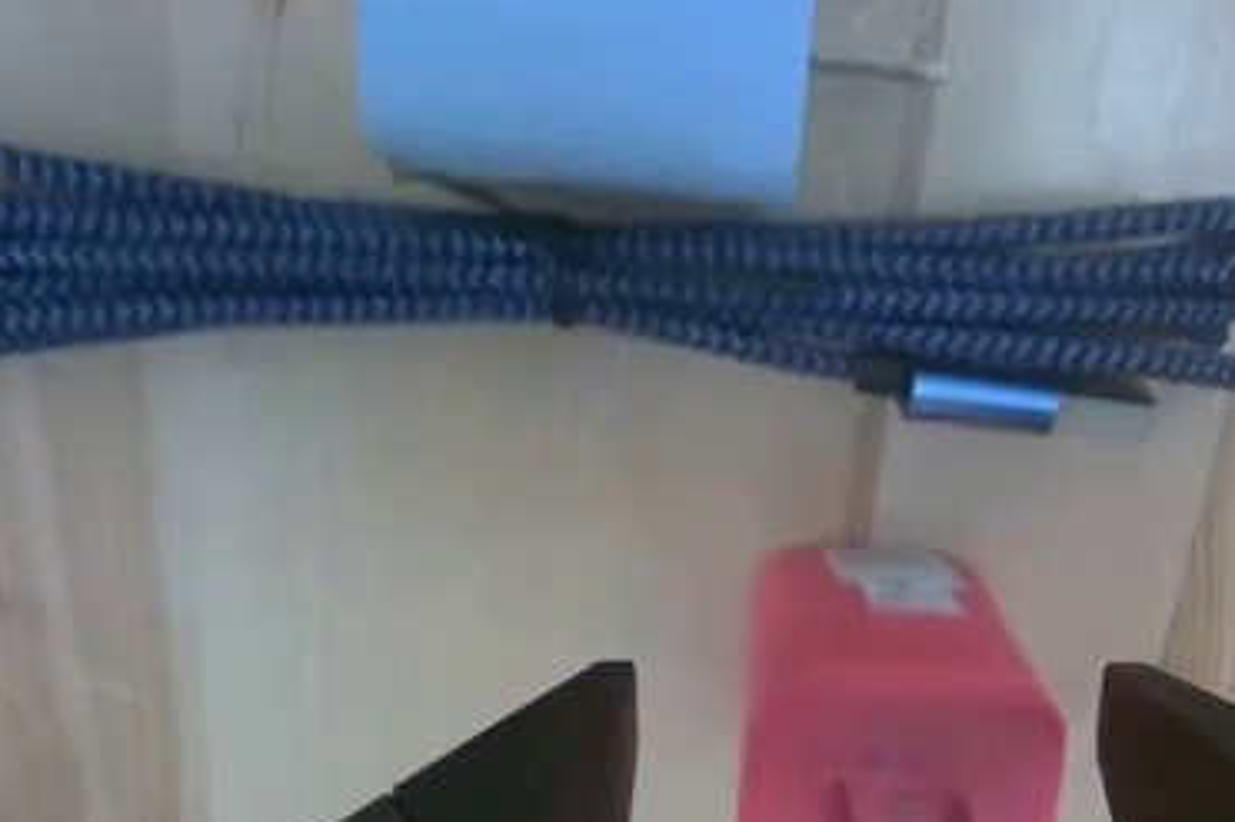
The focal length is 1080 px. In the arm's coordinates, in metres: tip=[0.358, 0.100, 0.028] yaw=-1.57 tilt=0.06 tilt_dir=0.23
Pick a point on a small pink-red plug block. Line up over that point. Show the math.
Small pink-red plug block: pixel (903, 740)
Going straight down, the gripper lands at: (871, 692)
Error right in the image: about 0.003 m
Error up in the image: about -0.005 m
Image right, in the arm's axes = (cos(yaw), sin(yaw)) = (cos(-1.57), sin(-1.57)) = (0.001, -1.000)
Image up, in the arm's axes = (-sin(yaw), cos(yaw)) = (1.000, 0.001)
Move = error right * image right + error up * image up = 0.003 * (0.001, -1.000) + (-0.005) * (1.000, 0.001) = (-0.005, -0.003) m
Target = tip + move = (0.358, 0.100) + (-0.005, -0.003) = (0.353, 0.097) m
Distance to move = sqrt((-0.005)^2 + (-0.003)^2) = 0.006 m
Lined up already (within 0.02 m)? 0.006 < 0.02, so yes
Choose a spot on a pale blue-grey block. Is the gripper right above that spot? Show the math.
Pale blue-grey block: pixel (587, 31)
Going straight down, the gripper lands at: (871, 692)
Error right in the image: about -0.029 m
Error up in the image: about 0.064 m
Image right, in the arm's axes = (cos(yaw), sin(yaw)) = (cos(-1.57), sin(-1.57)) = (0.001, -1.000)
Image up, in the arm's axes = (-sin(yaw), cos(yaw)) = (1.000, 0.001)
Move = error right * image right + error up * image up = -0.029 * (0.001, -1.000) + 0.064 * (1.000, 0.001) = (0.064, 0.029) m
Target = tip + move = (0.358, 0.100) + (0.064, 0.029) = (0.422, 0.129) m
Distance to move = sqrt(0.064^2 + 0.029^2) = 0.070 m
Lined up (within 0.02 m)? 0.070 >= 0.02, so no
